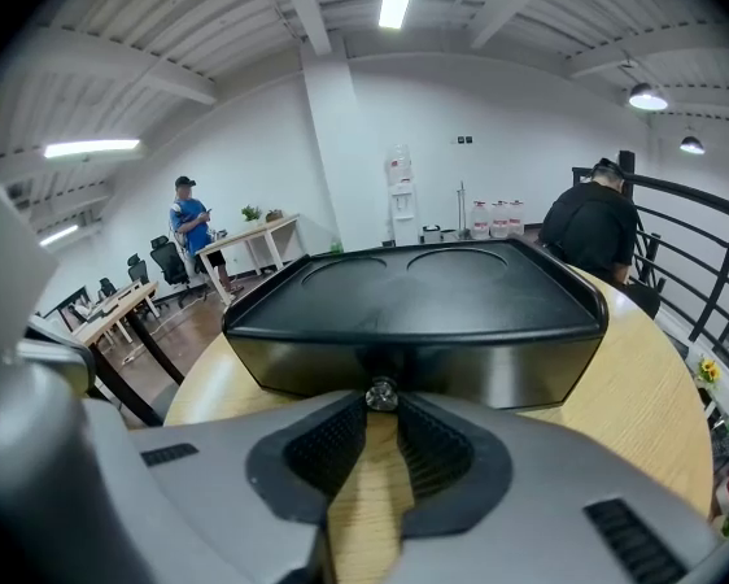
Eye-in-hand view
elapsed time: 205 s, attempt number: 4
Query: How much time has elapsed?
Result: The elapsed time is 205 s.
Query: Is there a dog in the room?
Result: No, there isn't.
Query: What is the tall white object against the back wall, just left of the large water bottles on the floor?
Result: It is a water dispenser.
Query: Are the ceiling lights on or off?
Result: The ceiling lights are on.
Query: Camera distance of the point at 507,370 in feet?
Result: 0.3
